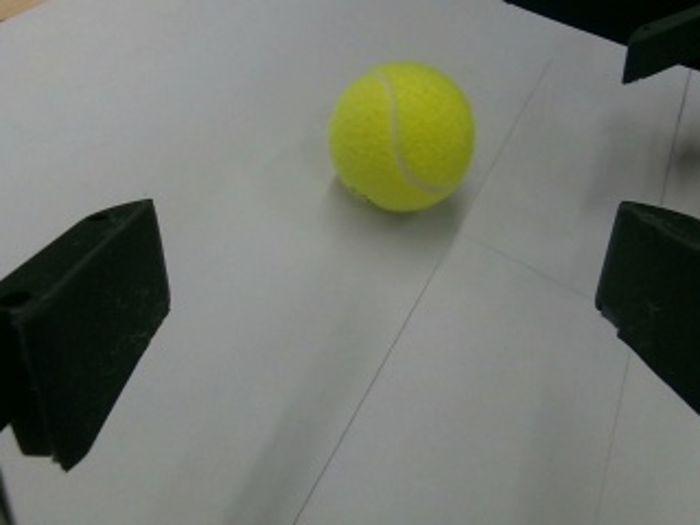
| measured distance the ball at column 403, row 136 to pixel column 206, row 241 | 0.10 m. |
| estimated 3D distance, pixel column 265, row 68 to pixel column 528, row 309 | 0.21 m. |
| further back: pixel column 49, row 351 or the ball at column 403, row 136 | The ball at column 403, row 136. |
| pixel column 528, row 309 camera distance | 0.22 m. |
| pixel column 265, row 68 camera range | 0.30 m. |
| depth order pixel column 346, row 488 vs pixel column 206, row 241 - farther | Pixel column 206, row 241. |
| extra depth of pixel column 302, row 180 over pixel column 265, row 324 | 0.05 m. |
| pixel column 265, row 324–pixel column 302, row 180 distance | 0.08 m. |
